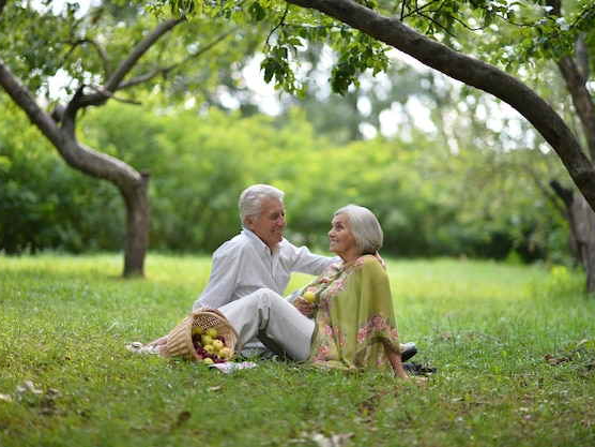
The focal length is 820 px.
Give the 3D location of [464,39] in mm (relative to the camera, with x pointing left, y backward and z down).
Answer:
(-2273, -11136, -2498)

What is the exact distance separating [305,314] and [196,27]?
7.77 meters

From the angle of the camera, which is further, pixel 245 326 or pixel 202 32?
pixel 202 32

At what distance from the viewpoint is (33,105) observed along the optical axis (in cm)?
1167

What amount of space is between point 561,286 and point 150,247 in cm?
1088

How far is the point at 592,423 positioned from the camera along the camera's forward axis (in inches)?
187

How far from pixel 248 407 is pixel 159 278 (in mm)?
8330

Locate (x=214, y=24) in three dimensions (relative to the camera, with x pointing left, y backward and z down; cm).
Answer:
(128, -1273, -308)

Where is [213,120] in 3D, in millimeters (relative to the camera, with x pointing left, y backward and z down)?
(2282, -22350, -2791)

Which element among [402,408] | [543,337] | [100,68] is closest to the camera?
[402,408]

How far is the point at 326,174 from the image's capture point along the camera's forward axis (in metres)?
24.2

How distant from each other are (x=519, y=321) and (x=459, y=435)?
5.02 meters

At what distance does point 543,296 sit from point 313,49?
17.7 meters

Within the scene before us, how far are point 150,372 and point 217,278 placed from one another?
0.97 m

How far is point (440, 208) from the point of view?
25585mm

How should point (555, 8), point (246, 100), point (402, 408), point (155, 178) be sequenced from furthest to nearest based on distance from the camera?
point (246, 100) > point (155, 178) > point (555, 8) > point (402, 408)

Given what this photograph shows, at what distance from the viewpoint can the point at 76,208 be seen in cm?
1833

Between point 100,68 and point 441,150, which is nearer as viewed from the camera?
point 100,68

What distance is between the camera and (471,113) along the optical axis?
18.7 meters

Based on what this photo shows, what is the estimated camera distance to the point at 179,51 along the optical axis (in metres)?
13.6

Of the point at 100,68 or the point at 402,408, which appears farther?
the point at 100,68

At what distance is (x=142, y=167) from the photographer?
65.1 ft

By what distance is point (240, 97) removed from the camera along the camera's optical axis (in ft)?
108
